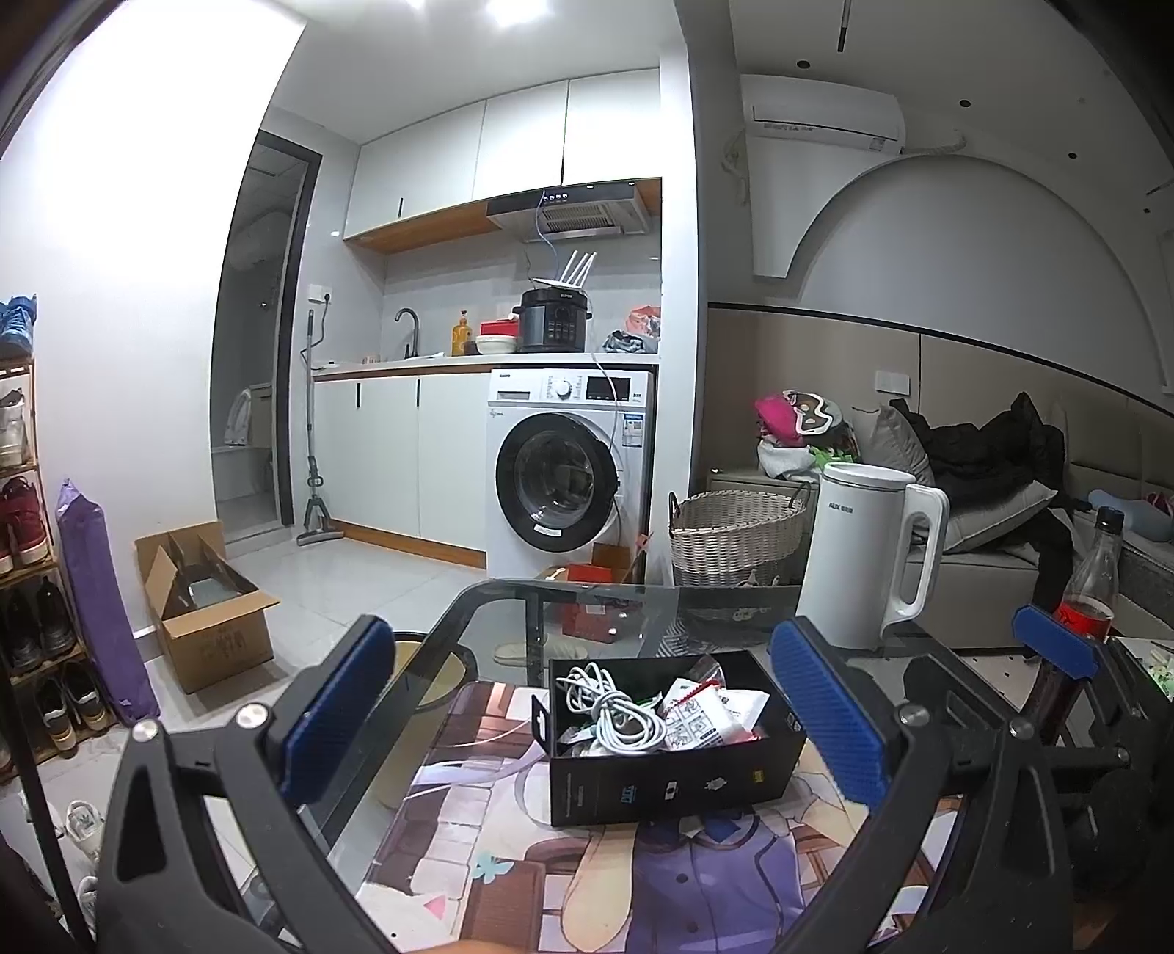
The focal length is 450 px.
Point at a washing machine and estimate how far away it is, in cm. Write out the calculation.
Location: (569, 481)
Edges: (487, 471), (649, 474)
Size in pixels = sqrt((649 - 487)^2 + (474 - 471)^2) = 162 px
Physical size: about 59.9 cm
Depth = focal length * physical size / size in pixels = 450 * 59.9 / 162 = 166.4 cm
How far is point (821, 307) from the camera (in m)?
1.745
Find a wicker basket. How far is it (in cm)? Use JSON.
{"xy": [738, 533], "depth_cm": 121.0}
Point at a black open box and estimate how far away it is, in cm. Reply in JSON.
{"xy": [672, 764], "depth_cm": 24.2}
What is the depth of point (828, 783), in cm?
26.6
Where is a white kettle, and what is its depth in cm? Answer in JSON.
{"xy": [870, 558], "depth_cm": 46.4}
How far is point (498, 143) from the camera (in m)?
1.689
